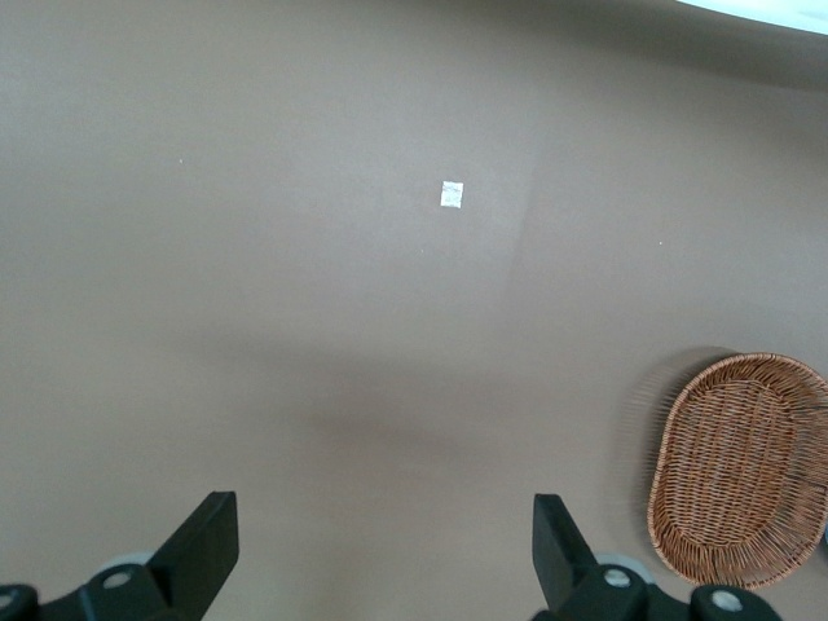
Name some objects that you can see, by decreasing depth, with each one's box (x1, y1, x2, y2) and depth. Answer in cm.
brown wicker basket: [648, 353, 828, 589], 63.9 cm
small white paper square: [441, 181, 463, 208], 58.6 cm

